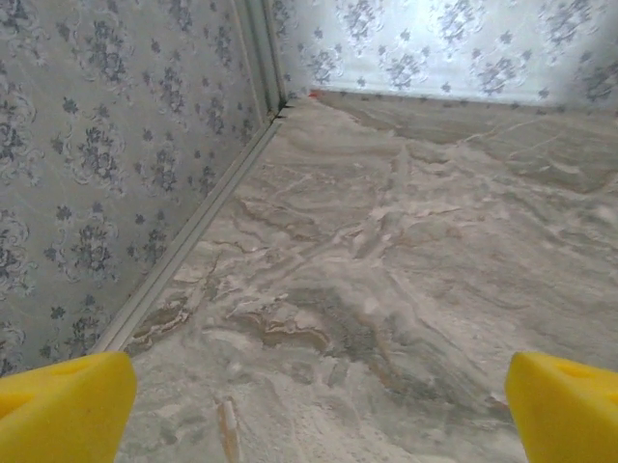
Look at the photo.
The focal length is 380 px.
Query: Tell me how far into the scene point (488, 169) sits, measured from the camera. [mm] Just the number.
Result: 404
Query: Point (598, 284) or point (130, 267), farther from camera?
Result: point (130, 267)
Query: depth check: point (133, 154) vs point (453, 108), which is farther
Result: point (453, 108)
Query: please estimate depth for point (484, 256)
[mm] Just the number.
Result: 328
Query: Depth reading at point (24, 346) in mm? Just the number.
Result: 300
